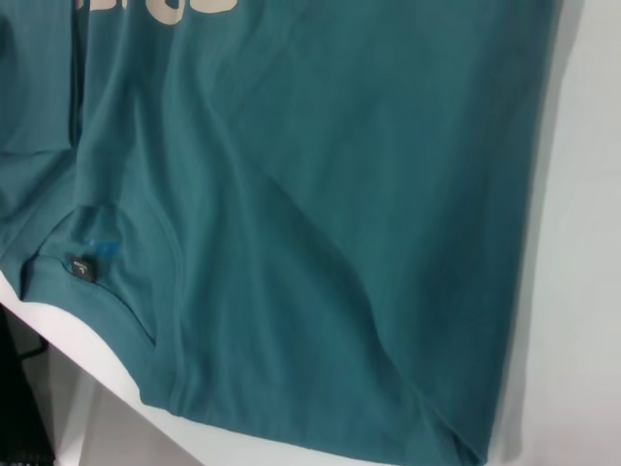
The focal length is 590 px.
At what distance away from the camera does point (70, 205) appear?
0.361 metres

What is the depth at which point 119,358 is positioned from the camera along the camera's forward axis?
335 millimetres

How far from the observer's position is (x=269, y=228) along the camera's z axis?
261mm

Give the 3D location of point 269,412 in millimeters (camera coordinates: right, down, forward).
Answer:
(-21, 78, 259)

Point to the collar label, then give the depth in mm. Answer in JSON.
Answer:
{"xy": [81, 267], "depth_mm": 346}

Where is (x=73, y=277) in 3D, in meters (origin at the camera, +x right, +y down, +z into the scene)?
(-0.147, 0.025, 0.358)

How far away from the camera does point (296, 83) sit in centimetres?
25.4

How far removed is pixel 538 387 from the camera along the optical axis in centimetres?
19.5

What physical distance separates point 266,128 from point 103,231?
0.137m

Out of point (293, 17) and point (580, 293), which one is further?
point (293, 17)

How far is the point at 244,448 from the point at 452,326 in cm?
12.7

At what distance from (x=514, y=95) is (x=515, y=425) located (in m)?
0.110

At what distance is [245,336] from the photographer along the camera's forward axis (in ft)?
0.882

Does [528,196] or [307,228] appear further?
[307,228]

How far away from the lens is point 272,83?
10.36 inches

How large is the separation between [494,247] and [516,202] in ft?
0.055

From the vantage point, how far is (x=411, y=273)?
0.213 metres
